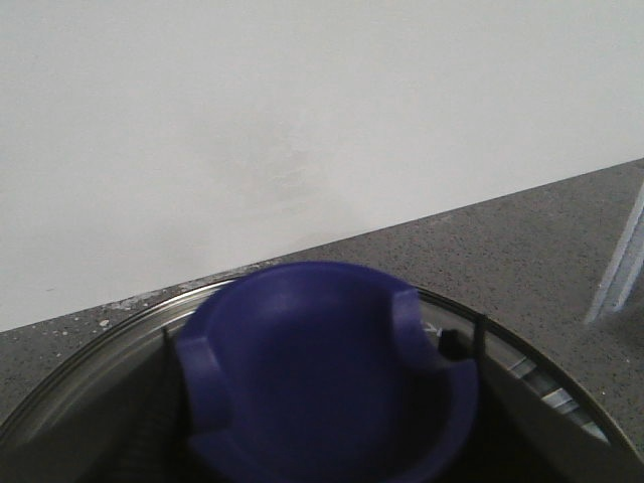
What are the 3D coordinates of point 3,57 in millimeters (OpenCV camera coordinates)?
(-177, -91, 278)

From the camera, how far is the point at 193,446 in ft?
0.287

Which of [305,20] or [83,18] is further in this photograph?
[305,20]

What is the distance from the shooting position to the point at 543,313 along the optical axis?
15.01 inches

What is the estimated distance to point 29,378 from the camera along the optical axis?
1.082ft

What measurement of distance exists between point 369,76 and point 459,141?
11.5cm

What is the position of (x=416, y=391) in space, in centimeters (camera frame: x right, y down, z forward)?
(2.0, 3.7, 10.9)

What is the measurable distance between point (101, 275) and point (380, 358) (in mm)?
304

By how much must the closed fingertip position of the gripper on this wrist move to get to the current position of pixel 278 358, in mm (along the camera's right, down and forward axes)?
(-10, -1, 1)

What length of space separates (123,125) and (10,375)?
182mm

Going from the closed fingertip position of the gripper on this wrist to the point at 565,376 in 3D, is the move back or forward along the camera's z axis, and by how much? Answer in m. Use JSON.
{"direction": "forward", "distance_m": 0.041}

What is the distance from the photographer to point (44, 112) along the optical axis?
0.297m

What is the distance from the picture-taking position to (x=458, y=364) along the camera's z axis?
100 mm

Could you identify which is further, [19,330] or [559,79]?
[559,79]

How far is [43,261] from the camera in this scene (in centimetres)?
34.3

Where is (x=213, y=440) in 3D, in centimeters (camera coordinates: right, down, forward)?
(-1.9, 3.9, 9.0)

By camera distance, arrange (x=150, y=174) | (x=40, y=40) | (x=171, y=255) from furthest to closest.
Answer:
(x=171, y=255) → (x=150, y=174) → (x=40, y=40)

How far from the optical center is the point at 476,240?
1.490 feet

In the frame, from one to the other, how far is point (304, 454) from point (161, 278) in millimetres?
309

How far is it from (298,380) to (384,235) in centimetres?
35.2

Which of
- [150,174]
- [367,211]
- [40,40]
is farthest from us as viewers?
[367,211]

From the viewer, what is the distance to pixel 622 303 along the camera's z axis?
391 millimetres

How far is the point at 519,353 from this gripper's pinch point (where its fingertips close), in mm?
80

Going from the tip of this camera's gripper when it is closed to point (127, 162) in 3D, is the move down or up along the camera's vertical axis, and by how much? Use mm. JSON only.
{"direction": "up", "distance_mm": 72}

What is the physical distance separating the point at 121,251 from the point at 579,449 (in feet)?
1.126

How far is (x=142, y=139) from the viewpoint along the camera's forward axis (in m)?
0.328

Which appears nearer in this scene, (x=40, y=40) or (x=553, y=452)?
(x=553, y=452)
